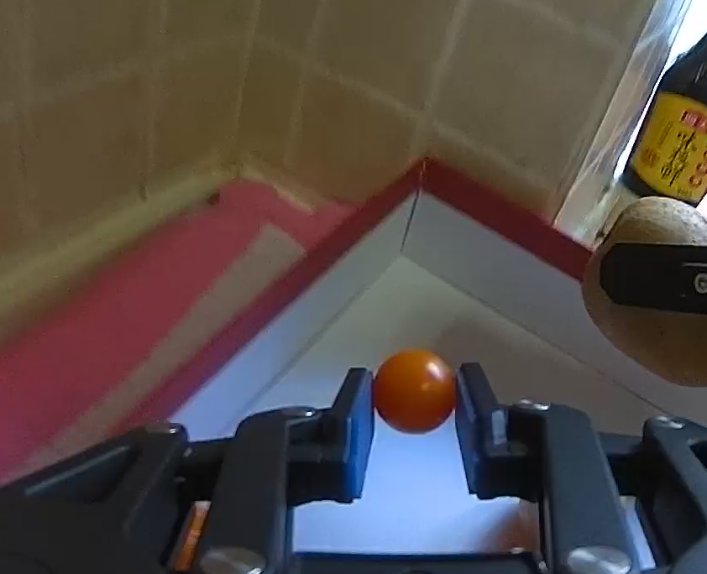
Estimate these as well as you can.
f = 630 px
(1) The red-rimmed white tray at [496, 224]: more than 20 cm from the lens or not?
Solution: yes
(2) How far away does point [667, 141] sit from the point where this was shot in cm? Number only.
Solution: 45.5
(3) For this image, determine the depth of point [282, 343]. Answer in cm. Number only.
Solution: 27.1
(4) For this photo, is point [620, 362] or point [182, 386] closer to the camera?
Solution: point [182, 386]
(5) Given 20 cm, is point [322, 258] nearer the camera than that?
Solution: no
